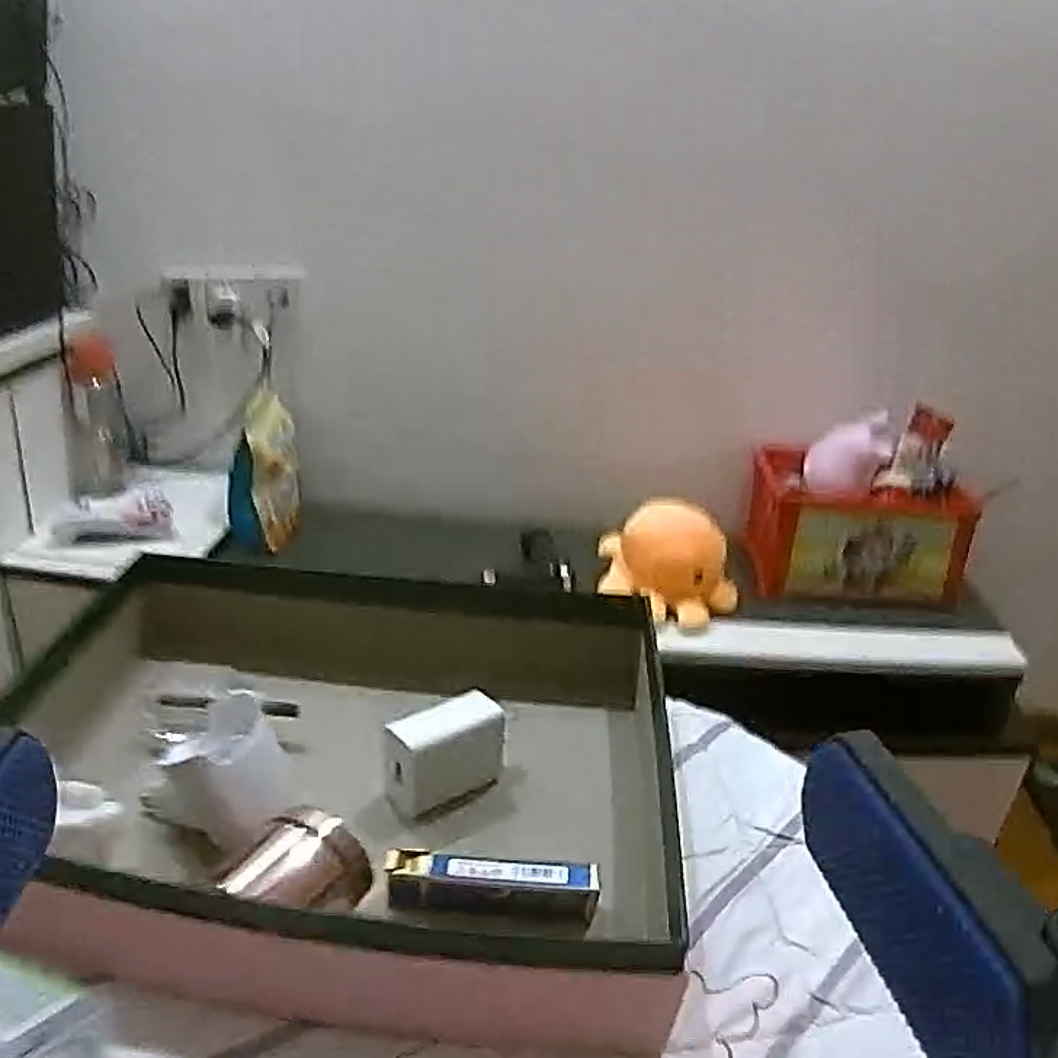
Query: Measure the width of the white charger from the image. Measure in centimeters.
Result: about 5.6 centimeters
Query: Tell me how far into the scene the white charger sits, measured from the camera. Measure in centimeters.
Result: about 36.5 centimeters
Query: I'm wondering how far the white charger at (443, 750) is from the pink cover at (307, 980). Measure in centimeters.
Result: about 12.6 centimeters
